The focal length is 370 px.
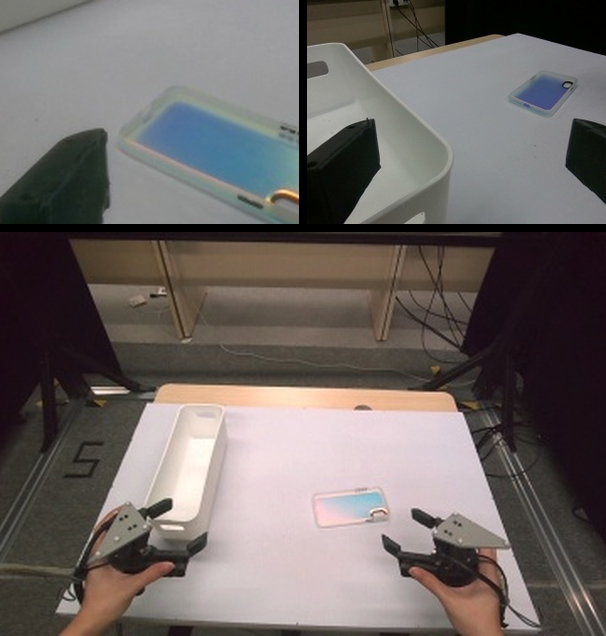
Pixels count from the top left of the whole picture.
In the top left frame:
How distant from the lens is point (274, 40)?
351 mm

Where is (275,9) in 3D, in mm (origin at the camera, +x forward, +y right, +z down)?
(400, 141, -114)

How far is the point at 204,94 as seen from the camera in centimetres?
29.2

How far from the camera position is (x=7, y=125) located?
0.285 metres

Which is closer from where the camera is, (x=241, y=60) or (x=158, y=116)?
(x=158, y=116)

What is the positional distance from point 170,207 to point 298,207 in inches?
2.92

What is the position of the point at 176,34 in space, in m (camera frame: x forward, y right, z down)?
(0.370, 0.028, -0.076)

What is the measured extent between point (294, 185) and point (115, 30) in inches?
9.72

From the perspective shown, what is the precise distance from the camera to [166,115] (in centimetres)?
27.8

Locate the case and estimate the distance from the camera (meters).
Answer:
(238, 154), 0.240 meters

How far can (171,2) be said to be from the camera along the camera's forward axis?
0.431 meters

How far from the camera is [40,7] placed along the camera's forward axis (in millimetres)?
407

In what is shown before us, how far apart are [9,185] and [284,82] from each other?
0.708ft

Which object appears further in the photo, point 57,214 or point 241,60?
point 241,60

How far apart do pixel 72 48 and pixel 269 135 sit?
20.5 cm

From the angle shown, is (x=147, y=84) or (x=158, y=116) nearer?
(x=158, y=116)

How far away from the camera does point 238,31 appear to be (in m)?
0.368

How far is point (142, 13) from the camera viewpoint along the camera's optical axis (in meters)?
0.415
